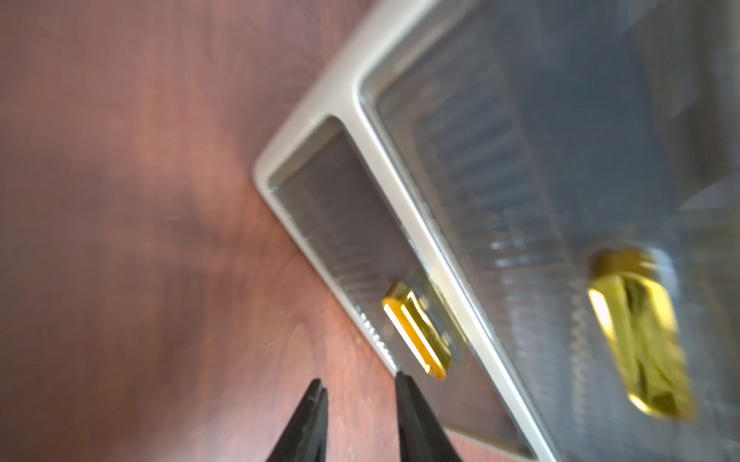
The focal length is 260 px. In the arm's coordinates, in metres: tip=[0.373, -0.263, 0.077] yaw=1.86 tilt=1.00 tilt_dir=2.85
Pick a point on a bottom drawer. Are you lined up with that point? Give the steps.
Bottom drawer: at (340, 223)
Going straight down, the gripper lands at: (292, 366)
Error right in the image ≈ -0.003 m
Error up in the image ≈ 0.063 m
Image right, in the arm's axes = (cos(yaw), sin(yaw)) = (cos(1.86), sin(1.86)) = (-0.285, 0.958)
Image up, in the arm's axes = (-sin(yaw), cos(yaw)) = (-0.958, -0.285)
Move = error right * image right + error up * image up = -0.003 * (-0.285, 0.958) + 0.063 * (-0.958, -0.285) = (-0.059, -0.021) m
Target = tip + move = (0.373, -0.263) + (-0.059, -0.021) = (0.314, -0.284) m
Distance to move = sqrt((-0.059)^2 + (-0.021)^2) = 0.063 m
Lined up (within 0.02 m)? 0.063 >= 0.02, so no
